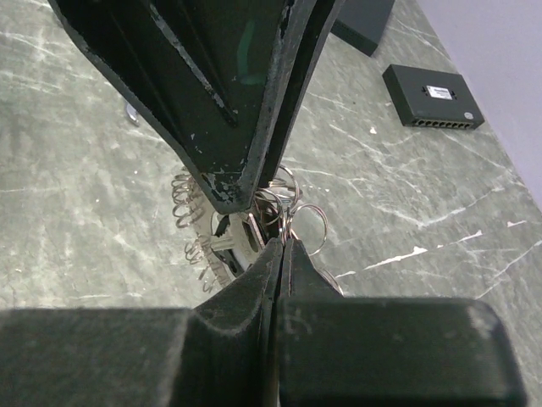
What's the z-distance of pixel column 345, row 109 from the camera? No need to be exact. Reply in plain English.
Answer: In this image, the depth of pixel column 345, row 109 is roughly 51 centimeters.
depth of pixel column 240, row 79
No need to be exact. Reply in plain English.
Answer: The scene depth at pixel column 240, row 79 is 10 centimeters.
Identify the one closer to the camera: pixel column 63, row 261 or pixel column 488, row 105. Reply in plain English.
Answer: Of pixel column 63, row 261 and pixel column 488, row 105, the camera is closer to pixel column 63, row 261.
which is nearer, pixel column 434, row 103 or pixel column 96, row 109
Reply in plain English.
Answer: In this photo, of pixel column 434, row 103 and pixel column 96, row 109, the one closer to the camera is pixel column 96, row 109.
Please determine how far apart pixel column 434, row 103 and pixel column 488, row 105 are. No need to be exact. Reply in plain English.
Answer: Pixel column 488, row 105 lies at a distance from pixel column 434, row 103 of about 16 centimeters.
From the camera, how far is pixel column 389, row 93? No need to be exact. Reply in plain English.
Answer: From where the picture was taken, pixel column 389, row 93 is about 56 centimeters away.
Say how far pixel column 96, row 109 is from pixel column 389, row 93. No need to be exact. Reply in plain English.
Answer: In the real scene, pixel column 96, row 109 and pixel column 389, row 93 are separated by 41 centimeters, point to point.
